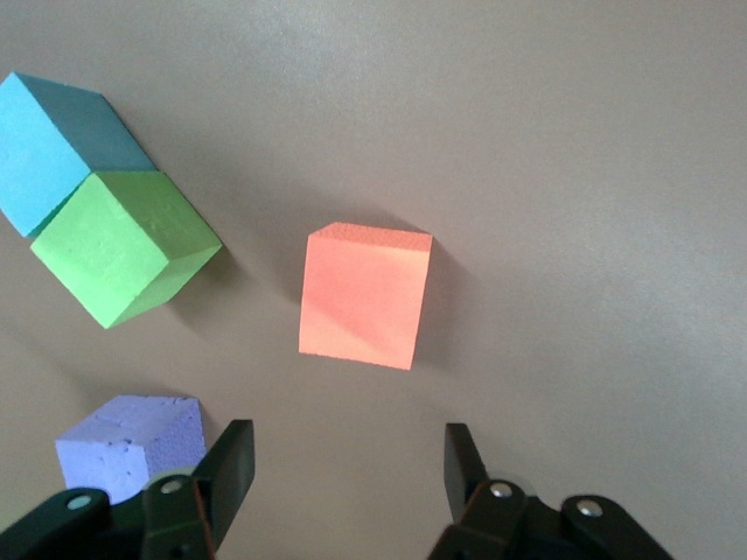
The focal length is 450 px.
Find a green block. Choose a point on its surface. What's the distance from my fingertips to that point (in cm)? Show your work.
Where the fingertips would meet: at (348, 455), depth: about 16.4 cm
Green block: at (128, 239), depth: about 23.4 cm
Forward = object depth - fingertip depth = 23.4 - 16.4 = 7.0 cm
Right of the fingertips: about -11.9 cm
Down from the fingertips: about -8.6 cm
Distance = sqrt(forward^2 + right^2 + down^2) = sqrt(7.0^2 + (-11.9)^2 + (-8.6)^2) = 16.3 cm
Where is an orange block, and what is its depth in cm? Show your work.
Pixel: (364, 277)
Edge pixels: (303, 283), (422, 302)
Span in the image = sqrt((422 - 303)^2 + (302 - 283)^2) = 121 px
Physical span: about 6.0 cm
Depth = focal length * physical span / span in the image = 450 * 6.0 / 121 = 22.3 cm
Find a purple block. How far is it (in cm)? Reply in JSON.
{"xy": [135, 438], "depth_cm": 27.5}
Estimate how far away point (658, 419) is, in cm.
27.8
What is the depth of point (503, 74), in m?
0.244
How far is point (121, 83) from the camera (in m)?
0.275
